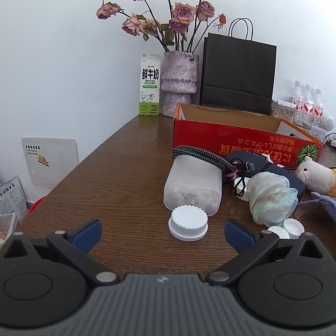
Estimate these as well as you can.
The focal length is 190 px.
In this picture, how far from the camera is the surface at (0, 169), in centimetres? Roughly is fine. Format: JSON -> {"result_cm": 103}
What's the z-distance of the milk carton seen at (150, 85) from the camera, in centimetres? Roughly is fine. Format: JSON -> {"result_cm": 63}
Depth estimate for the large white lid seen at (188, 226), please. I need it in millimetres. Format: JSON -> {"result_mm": 172}
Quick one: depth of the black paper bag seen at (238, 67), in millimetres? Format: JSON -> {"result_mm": 554}
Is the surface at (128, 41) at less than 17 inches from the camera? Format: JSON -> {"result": false}
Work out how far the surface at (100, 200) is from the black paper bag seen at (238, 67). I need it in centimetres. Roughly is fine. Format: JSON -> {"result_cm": 60}
